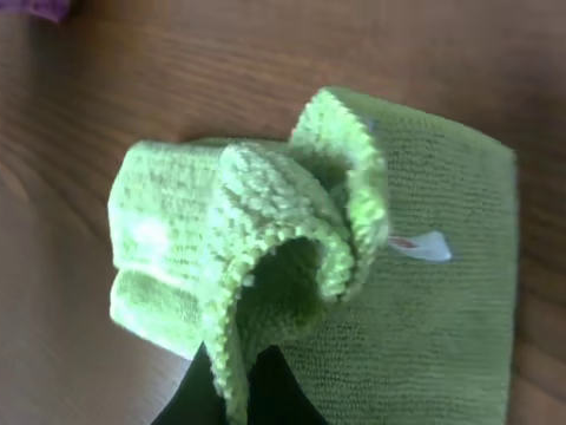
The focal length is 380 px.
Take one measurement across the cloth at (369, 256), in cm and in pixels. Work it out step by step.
Physical size ≈ 17.9 cm
Edges: (114, 256), (515, 256)
Apparent size = 515 − 114 = 401 px
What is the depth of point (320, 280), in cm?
8.3
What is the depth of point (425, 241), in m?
0.12
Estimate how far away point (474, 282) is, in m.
0.13
